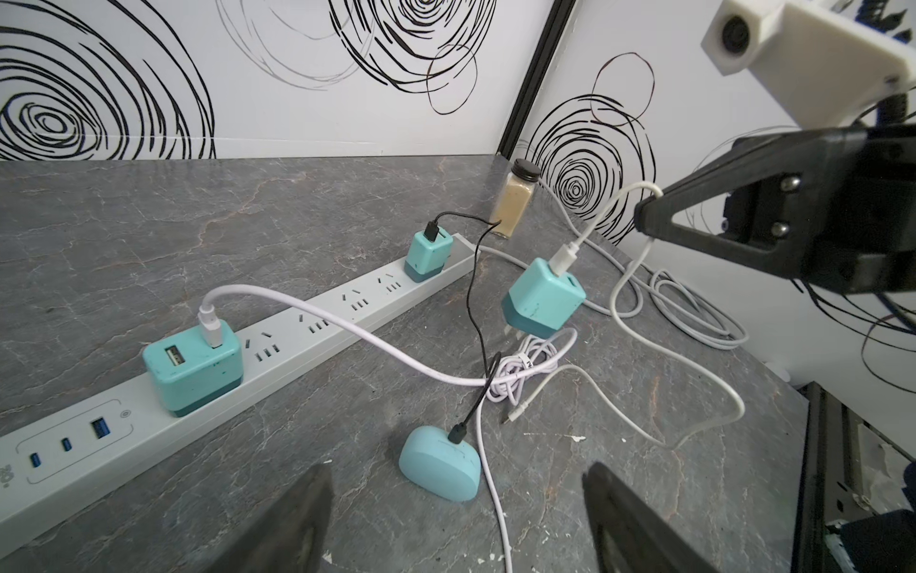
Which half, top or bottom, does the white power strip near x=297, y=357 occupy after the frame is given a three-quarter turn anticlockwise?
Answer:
top
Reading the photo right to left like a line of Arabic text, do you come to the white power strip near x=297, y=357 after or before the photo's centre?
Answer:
after
